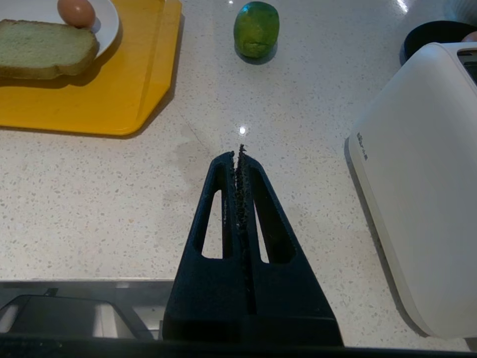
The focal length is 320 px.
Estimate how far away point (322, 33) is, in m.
0.50
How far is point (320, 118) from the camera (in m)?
0.42
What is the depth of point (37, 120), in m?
0.39
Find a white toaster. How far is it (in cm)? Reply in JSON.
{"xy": [440, 173], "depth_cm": 24.8}
